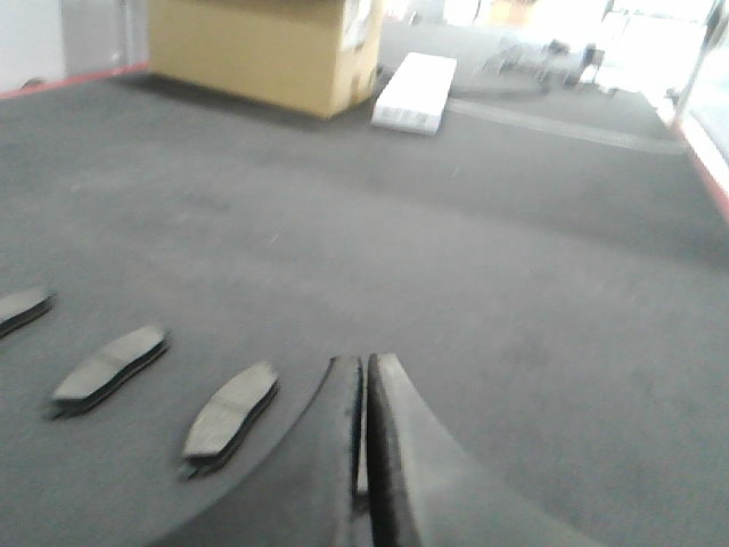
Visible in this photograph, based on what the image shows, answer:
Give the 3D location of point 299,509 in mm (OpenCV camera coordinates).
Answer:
(-8, 32, 70)

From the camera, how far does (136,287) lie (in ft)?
1.839

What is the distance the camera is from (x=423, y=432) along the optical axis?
92 mm

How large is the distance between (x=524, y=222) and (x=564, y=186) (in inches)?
8.49

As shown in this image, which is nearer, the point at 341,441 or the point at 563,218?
the point at 341,441

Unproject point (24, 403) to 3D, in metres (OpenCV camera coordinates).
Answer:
(-0.250, 0.110, 0.419)

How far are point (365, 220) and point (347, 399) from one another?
2.193ft

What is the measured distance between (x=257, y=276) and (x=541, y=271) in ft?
1.147

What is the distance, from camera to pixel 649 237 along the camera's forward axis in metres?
0.842

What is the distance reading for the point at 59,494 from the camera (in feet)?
1.183

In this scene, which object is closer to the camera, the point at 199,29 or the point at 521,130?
the point at 199,29

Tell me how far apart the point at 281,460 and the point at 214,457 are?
1.106ft

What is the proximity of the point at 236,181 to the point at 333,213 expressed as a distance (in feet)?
0.534

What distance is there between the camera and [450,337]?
0.554 meters

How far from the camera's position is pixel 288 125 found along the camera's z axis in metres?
1.097

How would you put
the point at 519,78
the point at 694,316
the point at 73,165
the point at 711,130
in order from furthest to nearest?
the point at 519,78 > the point at 711,130 > the point at 73,165 > the point at 694,316

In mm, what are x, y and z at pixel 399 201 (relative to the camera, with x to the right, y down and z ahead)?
(55, -82, 843)

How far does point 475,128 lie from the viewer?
126.0 centimetres

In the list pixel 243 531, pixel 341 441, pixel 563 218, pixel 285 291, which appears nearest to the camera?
pixel 243 531

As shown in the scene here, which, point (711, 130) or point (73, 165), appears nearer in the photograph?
point (73, 165)

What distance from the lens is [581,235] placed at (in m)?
0.818

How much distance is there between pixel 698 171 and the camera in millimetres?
1176

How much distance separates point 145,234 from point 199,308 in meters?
0.164
